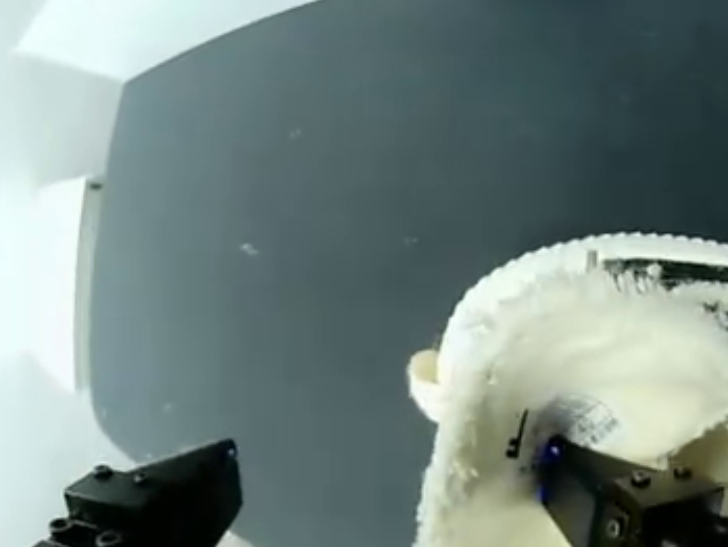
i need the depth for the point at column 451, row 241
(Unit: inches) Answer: About 7.8 in
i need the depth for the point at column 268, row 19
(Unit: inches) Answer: About 10.9 in
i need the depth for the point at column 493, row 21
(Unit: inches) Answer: About 7.4 in
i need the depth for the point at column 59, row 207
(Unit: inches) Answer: About 33.7 in
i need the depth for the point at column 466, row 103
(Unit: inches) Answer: About 7.7 in
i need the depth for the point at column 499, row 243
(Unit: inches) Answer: About 7.3 in
